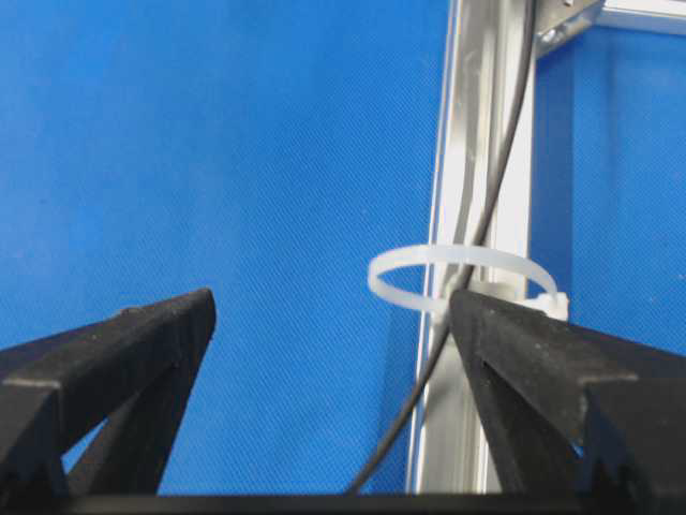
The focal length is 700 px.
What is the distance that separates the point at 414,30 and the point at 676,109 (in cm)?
10.9

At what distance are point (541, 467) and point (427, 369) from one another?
0.09 m

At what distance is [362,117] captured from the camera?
0.884 ft

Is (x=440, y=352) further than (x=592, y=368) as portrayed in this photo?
Yes

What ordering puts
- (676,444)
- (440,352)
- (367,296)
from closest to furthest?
(676,444) → (440,352) → (367,296)

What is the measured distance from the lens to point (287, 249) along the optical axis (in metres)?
0.25

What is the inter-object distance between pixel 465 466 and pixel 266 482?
0.06m

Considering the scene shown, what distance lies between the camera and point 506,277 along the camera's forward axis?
21.1 centimetres

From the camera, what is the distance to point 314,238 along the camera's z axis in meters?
0.25

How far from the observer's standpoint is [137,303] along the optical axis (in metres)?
0.24

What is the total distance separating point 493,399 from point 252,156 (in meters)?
0.16

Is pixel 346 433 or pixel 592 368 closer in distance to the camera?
pixel 592 368

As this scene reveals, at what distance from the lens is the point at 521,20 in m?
0.25

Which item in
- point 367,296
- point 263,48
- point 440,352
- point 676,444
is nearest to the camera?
point 676,444

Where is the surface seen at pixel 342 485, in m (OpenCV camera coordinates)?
(0.001, 0.068, 0.217)

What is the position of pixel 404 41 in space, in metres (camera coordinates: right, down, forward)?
(0.027, -0.092, 0.284)

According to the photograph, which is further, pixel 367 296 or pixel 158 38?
pixel 158 38

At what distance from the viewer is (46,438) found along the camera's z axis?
82 mm

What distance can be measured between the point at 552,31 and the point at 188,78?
0.470 ft

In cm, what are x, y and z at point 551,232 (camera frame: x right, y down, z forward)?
(7.7, -1.3, 25.3)

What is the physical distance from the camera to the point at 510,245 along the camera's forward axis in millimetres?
219

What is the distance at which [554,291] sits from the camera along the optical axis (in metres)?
0.18

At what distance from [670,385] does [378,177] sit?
0.18m
